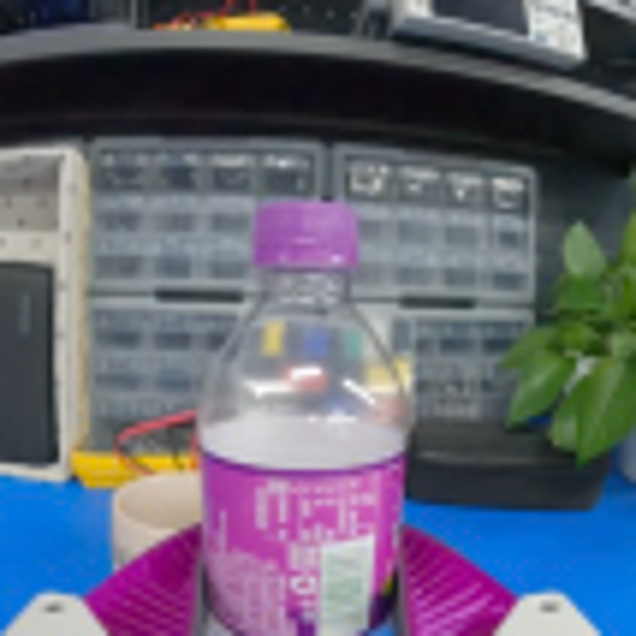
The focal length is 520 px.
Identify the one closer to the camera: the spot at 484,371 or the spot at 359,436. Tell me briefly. The spot at 359,436 is the nearer one.
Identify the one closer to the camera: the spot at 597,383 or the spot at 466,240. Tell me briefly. The spot at 597,383 is the nearer one.
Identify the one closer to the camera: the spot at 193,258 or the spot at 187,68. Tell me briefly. The spot at 187,68 is the nearer one.
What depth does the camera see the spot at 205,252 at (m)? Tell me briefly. About 0.579 metres.
